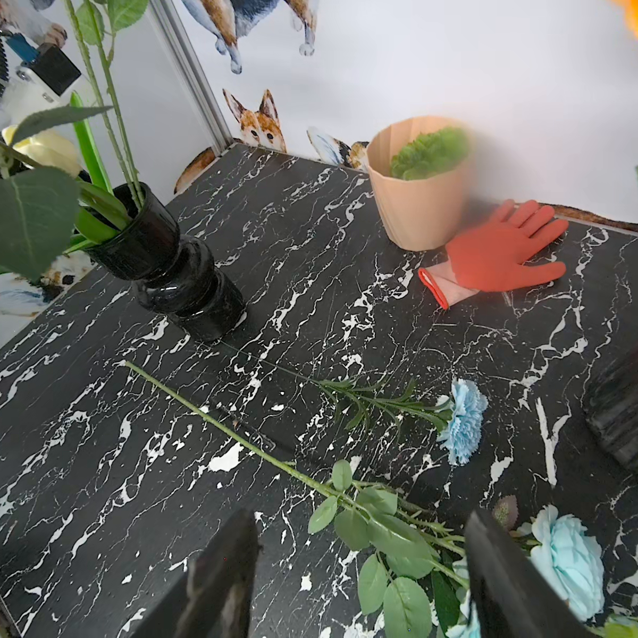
Question: Scrolling through this picture from its lower end, which of the small periwinkle bloom near <463, 420> or the aqua bloom near <568, 557> do you come across first?
Answer: the aqua bloom

Question: For someone behind the camera facing the same way, is the aqua bloom near <568, 557> on their right-hand side?
Answer: yes

Question: If I nudge the aqua bloom near <568, 557> away from the small periwinkle bloom near <463, 420>, which way does it travel in the photo, right or left?
Answer: right

